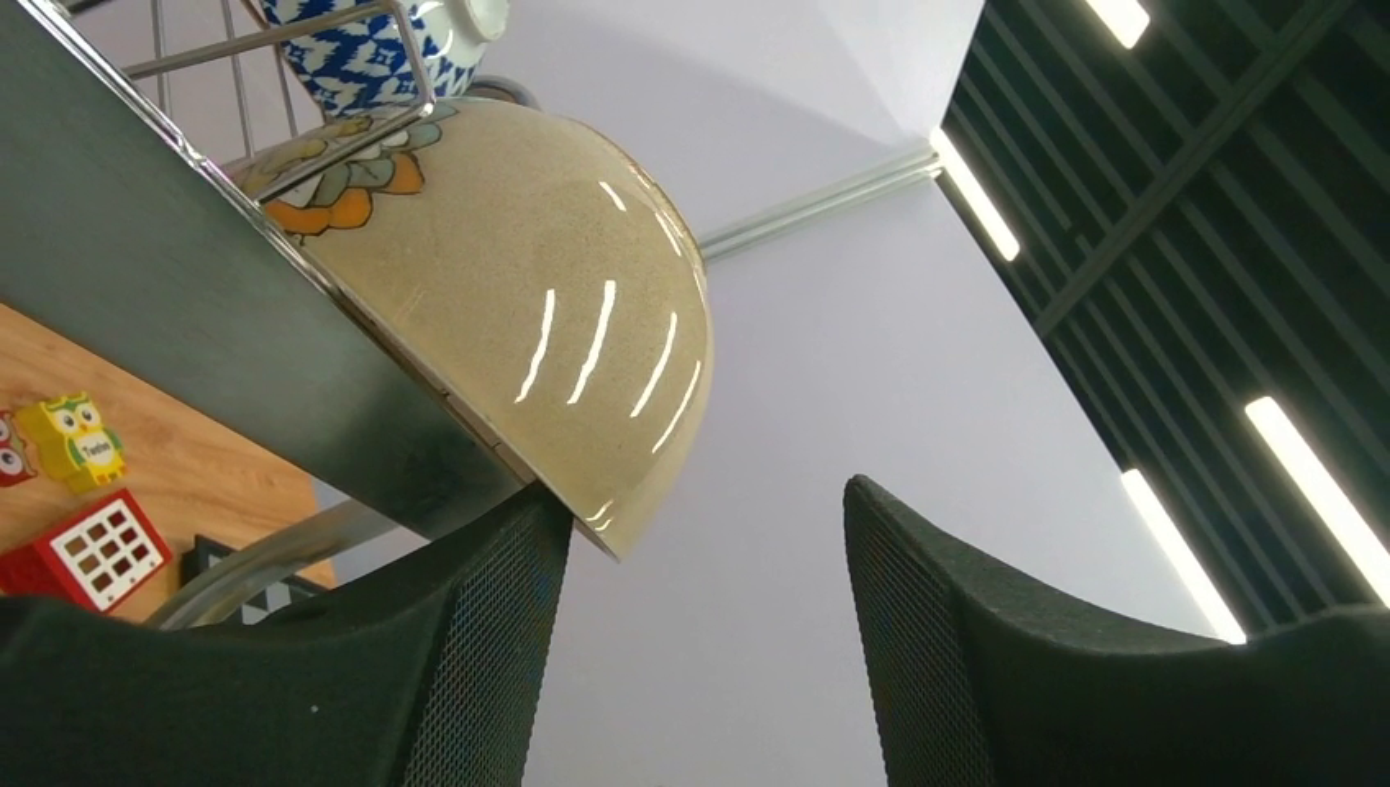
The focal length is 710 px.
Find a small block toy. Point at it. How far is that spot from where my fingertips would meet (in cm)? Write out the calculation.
Where the fingertips would meet: at (704, 489), depth: about 14.9 cm
Small block toy: at (59, 422), depth: about 50.0 cm
Forward = object depth - fingertip depth = 50.0 - 14.9 = 35.1 cm
Right of the fingertips: about -46.2 cm
Down from the fingertips: about -0.3 cm
Distance = sqrt(forward^2 + right^2 + down^2) = sqrt(35.1^2 + (-46.2)^2 + (-0.3)^2) = 58.0 cm
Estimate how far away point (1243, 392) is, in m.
1.972
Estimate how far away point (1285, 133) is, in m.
1.583
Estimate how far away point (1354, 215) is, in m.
1.517
